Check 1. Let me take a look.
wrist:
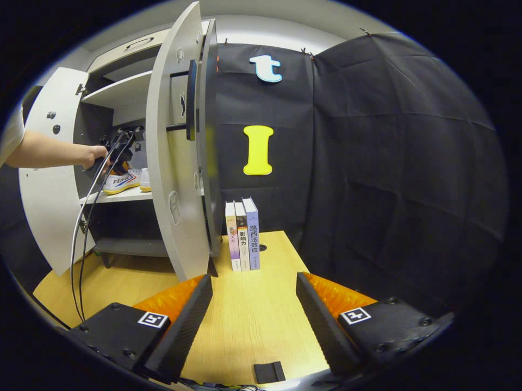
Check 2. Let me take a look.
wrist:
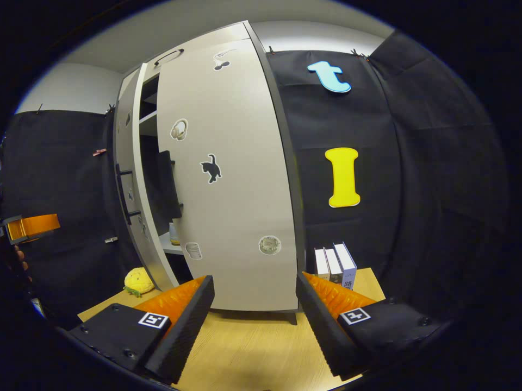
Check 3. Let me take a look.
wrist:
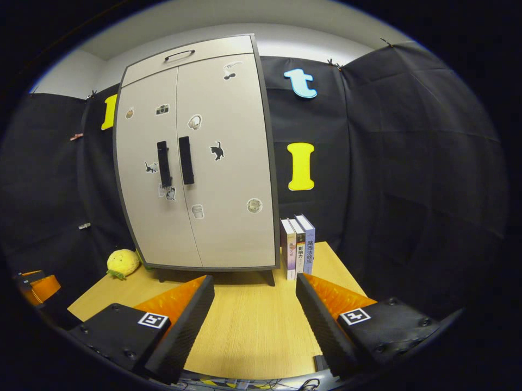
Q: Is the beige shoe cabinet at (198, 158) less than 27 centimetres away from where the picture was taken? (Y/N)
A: N
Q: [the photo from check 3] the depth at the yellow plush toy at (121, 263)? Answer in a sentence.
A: The depth of the yellow plush toy at (121, 263) is 55.3 centimetres.
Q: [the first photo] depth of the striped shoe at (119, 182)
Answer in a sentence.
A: The photo places the striped shoe at (119, 182) at a depth of 40.7 centimetres.
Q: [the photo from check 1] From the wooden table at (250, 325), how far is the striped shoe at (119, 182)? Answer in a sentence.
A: A straight line from the wooden table at (250, 325) to the striped shoe at (119, 182) would be 59.8 centimetres long.
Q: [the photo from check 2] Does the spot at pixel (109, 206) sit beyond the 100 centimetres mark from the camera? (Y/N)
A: N
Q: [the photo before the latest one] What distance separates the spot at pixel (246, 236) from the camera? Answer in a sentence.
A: From where the picture was taken, the spot at pixel (246, 236) is about 33.0 centimetres away.
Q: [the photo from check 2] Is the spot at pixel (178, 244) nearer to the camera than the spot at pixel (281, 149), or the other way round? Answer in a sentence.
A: The spot at pixel (281, 149) and the spot at pixel (178, 244) differ in depth, and the closer of them is the spot at pixel (281, 149).
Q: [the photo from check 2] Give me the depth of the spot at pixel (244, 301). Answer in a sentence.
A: The estimated depth of the spot at pixel (244, 301) from the camera is 36.8 centimetres.
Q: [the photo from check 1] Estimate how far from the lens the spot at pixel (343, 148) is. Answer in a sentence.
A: From where the picture was taken, the spot at pixel (343, 148) is about 80.8 centimetres away.
